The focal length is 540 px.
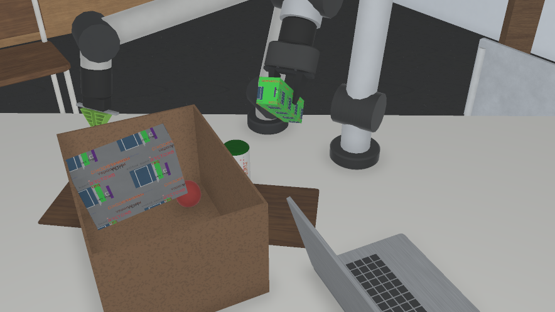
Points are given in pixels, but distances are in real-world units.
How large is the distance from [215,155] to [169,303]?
13.15 inches

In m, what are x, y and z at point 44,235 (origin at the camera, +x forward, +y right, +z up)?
(1.186, -0.513, -0.174)

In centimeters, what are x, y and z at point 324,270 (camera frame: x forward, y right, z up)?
(98.8, 8.6, -21.1)

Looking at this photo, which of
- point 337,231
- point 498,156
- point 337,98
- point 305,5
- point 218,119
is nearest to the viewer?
point 305,5

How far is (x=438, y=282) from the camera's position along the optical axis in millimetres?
1053

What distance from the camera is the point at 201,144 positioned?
1.233m

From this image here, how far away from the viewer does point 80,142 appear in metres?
1.146

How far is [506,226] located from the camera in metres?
1.208

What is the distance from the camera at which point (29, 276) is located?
1.084 m

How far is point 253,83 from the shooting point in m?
1.526

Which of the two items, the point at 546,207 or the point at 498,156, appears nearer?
the point at 546,207

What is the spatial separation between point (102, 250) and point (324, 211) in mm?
499

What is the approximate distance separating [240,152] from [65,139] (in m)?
0.378

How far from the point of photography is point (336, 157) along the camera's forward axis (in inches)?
54.98

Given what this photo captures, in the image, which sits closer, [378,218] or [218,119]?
[378,218]

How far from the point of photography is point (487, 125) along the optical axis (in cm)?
157.9

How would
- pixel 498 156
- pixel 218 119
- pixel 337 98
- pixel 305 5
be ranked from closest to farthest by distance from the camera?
pixel 305 5 < pixel 337 98 < pixel 498 156 < pixel 218 119

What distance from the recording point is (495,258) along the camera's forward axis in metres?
1.125

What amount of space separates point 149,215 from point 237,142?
262mm

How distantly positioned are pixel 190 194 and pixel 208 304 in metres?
0.306

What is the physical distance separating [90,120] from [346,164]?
0.654 metres

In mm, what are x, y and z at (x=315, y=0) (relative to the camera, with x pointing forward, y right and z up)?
(940, 66, 272)
